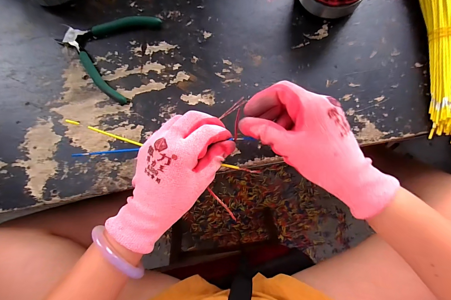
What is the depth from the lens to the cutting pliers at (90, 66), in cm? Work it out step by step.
Edge pixels: (68, 28), (160, 27)
True span across the view ≈ 13.2 cm
Span in pixels = √((160 - 68)² + (28 - 27)²) = 92 px
Focal length ≈ 240 px
Distance from the camera = focal length × true span / span in pixels = 240 × 13.2 / 92 = 34.4 cm
